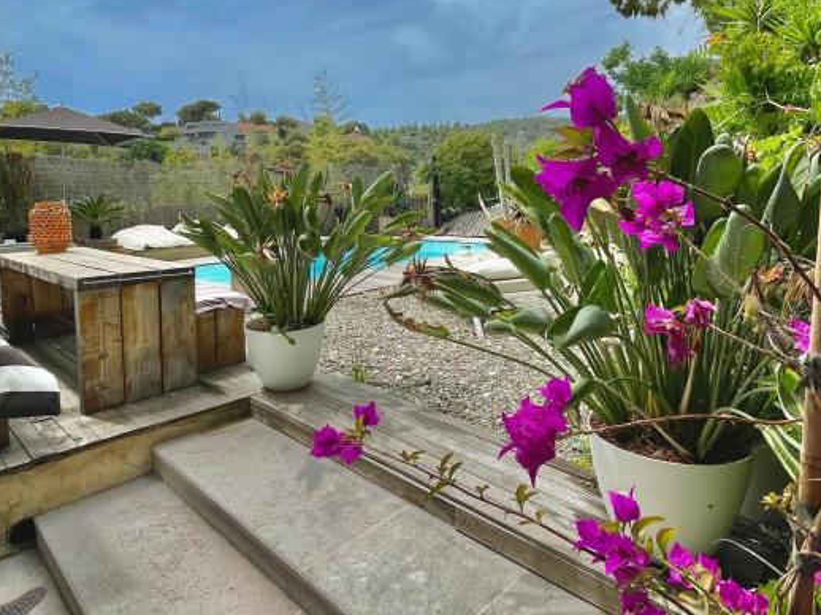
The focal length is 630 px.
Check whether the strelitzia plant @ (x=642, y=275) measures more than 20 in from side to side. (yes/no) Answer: yes
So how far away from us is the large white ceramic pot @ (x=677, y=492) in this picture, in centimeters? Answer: 169 cm
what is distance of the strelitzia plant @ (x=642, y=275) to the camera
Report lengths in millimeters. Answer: 1743 mm
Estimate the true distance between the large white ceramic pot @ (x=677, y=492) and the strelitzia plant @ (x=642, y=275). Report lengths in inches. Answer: 23 in
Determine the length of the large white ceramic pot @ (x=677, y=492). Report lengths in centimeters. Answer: 41 cm
